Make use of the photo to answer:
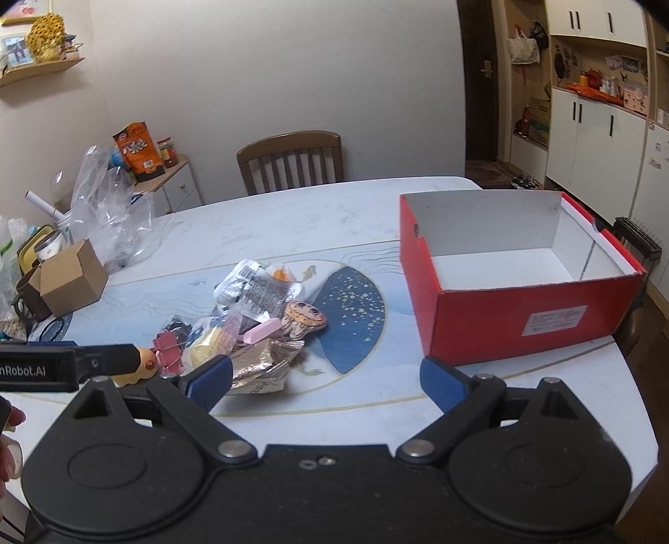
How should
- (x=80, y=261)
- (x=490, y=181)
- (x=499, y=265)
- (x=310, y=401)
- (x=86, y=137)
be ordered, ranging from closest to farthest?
(x=310, y=401), (x=499, y=265), (x=80, y=261), (x=86, y=137), (x=490, y=181)

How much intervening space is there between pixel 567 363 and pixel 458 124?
4.220 ft

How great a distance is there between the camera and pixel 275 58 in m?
1.016

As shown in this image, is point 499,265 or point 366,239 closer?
point 499,265

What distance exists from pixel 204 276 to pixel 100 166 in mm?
475

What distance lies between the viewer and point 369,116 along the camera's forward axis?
3.900 ft

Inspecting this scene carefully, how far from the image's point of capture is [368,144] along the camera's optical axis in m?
1.270

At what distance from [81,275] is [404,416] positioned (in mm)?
602

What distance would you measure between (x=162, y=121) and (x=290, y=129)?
0.607m

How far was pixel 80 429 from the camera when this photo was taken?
0.049 metres

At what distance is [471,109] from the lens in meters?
2.455

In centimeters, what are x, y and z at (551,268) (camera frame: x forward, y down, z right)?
(39.9, -2.7, 35.2)

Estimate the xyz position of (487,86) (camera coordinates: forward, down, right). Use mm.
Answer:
(2292, -1955, 1561)

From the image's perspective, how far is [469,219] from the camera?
0.418 meters

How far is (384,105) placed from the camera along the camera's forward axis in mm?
1160

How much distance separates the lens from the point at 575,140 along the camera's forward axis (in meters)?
1.549

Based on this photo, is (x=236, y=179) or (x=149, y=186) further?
(x=236, y=179)

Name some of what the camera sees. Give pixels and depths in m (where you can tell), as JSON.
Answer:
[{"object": "open red box", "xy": [518, 284]}, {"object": "gold packet", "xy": [264, 364], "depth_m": 0.290}]
